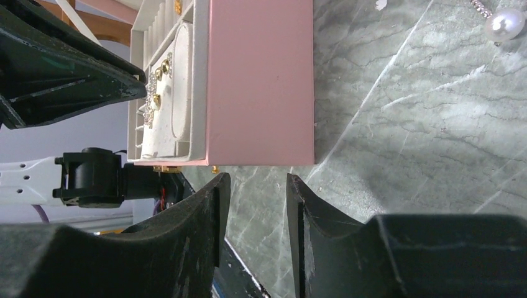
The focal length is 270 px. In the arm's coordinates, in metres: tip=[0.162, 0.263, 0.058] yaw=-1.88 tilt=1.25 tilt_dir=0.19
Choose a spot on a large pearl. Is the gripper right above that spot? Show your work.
Large pearl: pixel (506, 22)
Spot straight below the gripper: (323, 181)
Gap right in the image ≈ 0.101 m
Gap up in the image ≈ 0.059 m
Image right, in the arm's axes = (cos(yaw), sin(yaw)) = (cos(-1.88), sin(-1.88)) = (-0.304, -0.953)
Image up, in the arm's axes = (-sin(yaw), cos(yaw)) = (0.953, -0.304)
Move = gap right * image right + gap up * image up = 0.101 * (-0.304, -0.953) + 0.059 * (0.953, -0.304) = (0.026, -0.114) m
Goal = tip + move = (0.162, 0.263) + (0.026, -0.114) = (0.188, 0.149) m
Distance to move = sqrt(0.026^2 + (-0.114)^2) = 0.117 m
Lined up (within 0.02 m)? 0.117 >= 0.02, so no
